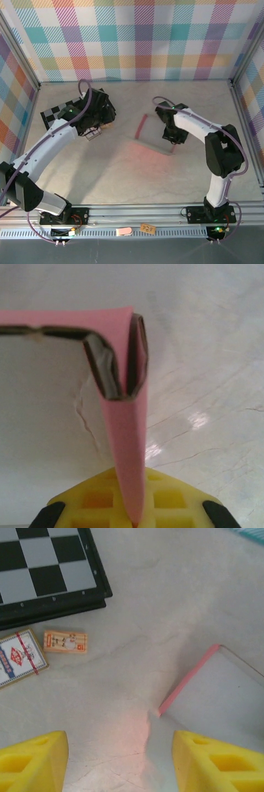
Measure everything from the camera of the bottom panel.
Work out how far left or right the paper box located at (226, 693) is from the claw. (in centimeters) Tell me briefly. -> Estimate: 19.2 cm right.
I need to line up with the small tan box located at (65, 641). How far sideways, in centimeters? Tell me briefly. -> Probably 7.3 cm left.
How far must I push the gripper forward so the fingertips line up with the card pack located at (3, 661), in centimeters? Tell me briefly. -> Roughly 17.2 cm ahead of the tips.
Sideways and up-down adjustment to point the claw at the checkerboard located at (17, 572), in centimeters? Answer in a sentence. -> Shift it 12.7 cm left and 5.4 cm up.
